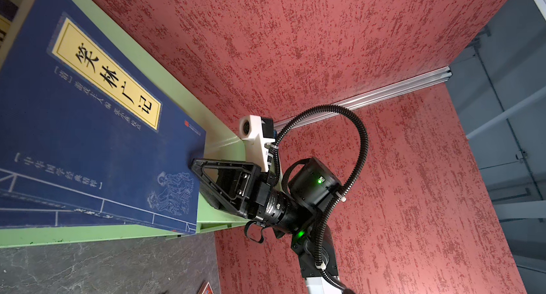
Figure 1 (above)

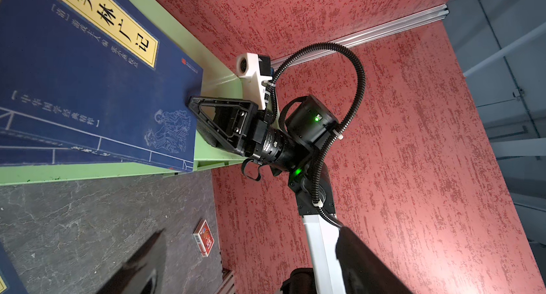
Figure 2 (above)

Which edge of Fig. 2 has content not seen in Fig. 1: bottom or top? bottom
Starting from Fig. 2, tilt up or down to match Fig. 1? up
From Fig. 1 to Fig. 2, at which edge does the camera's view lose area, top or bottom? top
